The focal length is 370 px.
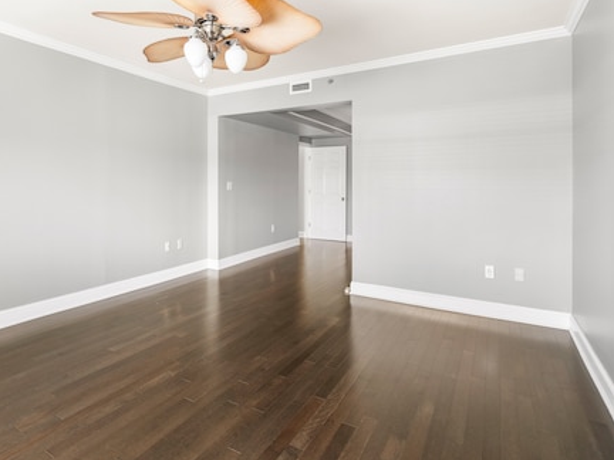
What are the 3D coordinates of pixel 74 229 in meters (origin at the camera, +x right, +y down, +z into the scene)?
(-2.35, -0.01, 3.45)

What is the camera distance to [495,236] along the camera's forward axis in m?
3.74

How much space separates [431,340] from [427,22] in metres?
2.60

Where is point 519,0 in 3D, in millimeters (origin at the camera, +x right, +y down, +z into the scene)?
(1528, -1692, 2849)

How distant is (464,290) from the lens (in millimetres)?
3881

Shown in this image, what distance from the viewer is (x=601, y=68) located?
96.5 inches

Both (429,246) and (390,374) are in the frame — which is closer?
(390,374)

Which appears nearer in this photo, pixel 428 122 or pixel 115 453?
pixel 115 453

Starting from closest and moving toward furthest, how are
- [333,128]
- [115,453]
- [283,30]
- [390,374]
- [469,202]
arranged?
[115,453]
[283,30]
[390,374]
[469,202]
[333,128]

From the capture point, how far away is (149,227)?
434 cm

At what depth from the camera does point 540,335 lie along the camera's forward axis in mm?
3408

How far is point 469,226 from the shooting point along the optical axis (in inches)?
150

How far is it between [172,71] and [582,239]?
4236 millimetres

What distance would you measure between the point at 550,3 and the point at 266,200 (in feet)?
14.8

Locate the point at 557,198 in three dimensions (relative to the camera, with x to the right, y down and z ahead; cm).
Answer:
(213, -30, 352)

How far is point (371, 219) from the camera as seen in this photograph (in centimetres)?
421

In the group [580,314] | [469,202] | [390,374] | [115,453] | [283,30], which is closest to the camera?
[115,453]

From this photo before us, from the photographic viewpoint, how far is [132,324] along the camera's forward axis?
3.18 m

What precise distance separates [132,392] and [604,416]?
2.62 meters

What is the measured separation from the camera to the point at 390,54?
12.7 ft

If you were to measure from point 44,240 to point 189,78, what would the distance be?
2561 millimetres

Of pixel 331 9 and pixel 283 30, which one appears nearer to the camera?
pixel 283 30

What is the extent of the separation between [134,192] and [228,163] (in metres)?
1.65
